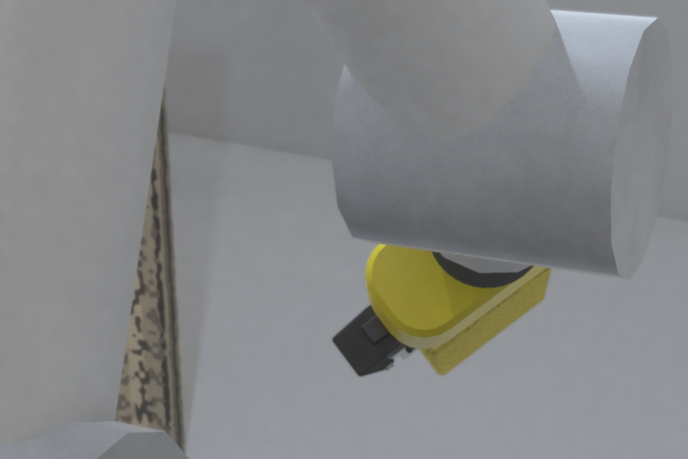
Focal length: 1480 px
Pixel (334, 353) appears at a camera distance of 3.06m.
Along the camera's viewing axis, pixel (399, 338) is 0.63m out.
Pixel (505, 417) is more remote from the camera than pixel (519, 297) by 2.06m.
